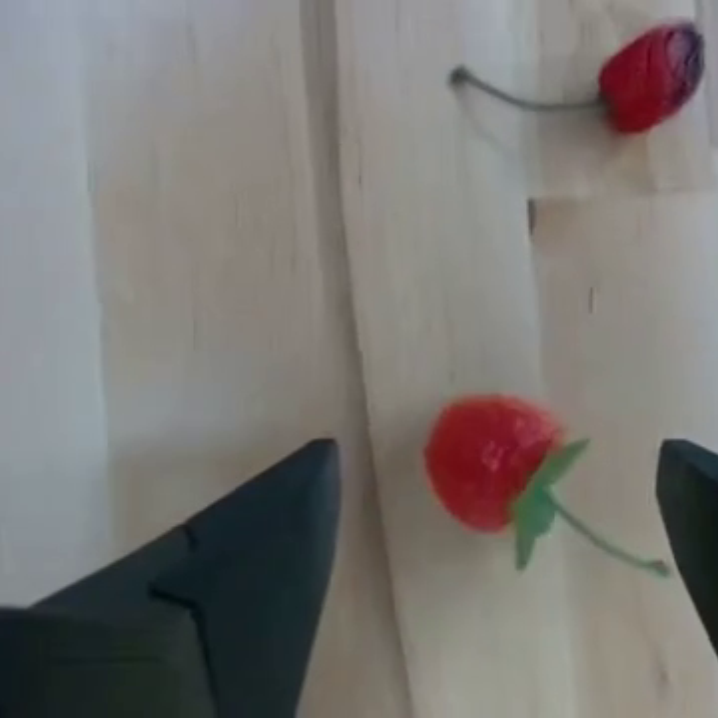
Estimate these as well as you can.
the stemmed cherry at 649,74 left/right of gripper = right
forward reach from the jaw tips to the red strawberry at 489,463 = 0.6cm
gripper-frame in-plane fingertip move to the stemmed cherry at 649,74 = 2.7cm to the right, then 6.3cm up
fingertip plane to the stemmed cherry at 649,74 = 4.3cm
